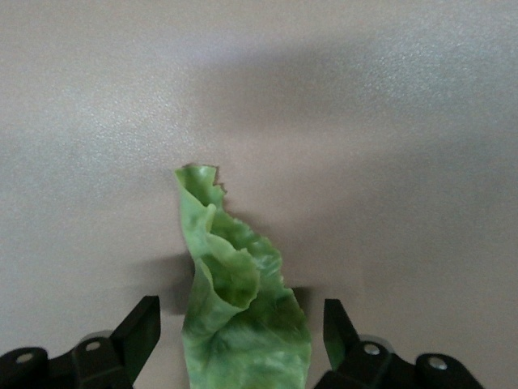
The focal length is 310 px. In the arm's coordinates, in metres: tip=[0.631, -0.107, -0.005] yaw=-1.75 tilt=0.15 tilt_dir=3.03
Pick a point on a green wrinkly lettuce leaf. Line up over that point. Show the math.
Green wrinkly lettuce leaf: pixel (247, 338)
Spot straight below the gripper: (241, 316)
Error right in the image ≈ 0.004 m
Error up in the image ≈ -0.004 m
Image right, in the arm's axes = (cos(yaw), sin(yaw)) = (cos(-1.75), sin(-1.75)) = (-0.178, -0.984)
Image up, in the arm's axes = (-sin(yaw), cos(yaw)) = (0.984, -0.178)
Move = error right × image right + error up × image up = 0.004 × (-0.178, -0.984) + (-0.004) × (0.984, -0.178) = (-0.005, -0.003) m
Target = tip + move = (0.631, -0.107) + (-0.005, -0.003) = (0.626, -0.110) m
Length of the move = √((-0.005)² + (-0.003)²) = 0.006 m
Already lined up (within 0.02 m)? 0.006 < 0.02, so yes
